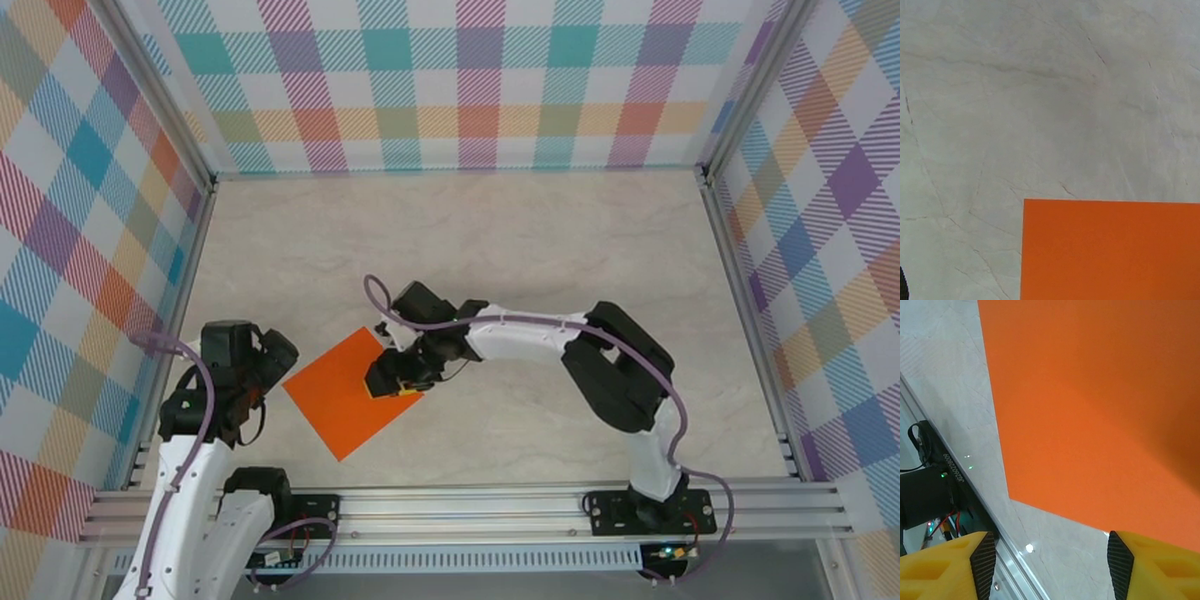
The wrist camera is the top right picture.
Relative to my fingertips, how far to the side is the sheet at x=1133, y=277? No need to be exact. Answer in a sentence.
Laterally, the sheet at x=1133, y=277 lies away from the gripper tips by 0.05 m to the right.
Measured only along the gripper's pointing direction, how far away from the fingertips is the sheet at x=1133, y=277? No need to be exact. Answer in a sentence.
Only counting the approach direction, the sheet at x=1133, y=277 is forward of the fingertip plane by 0.11 m.
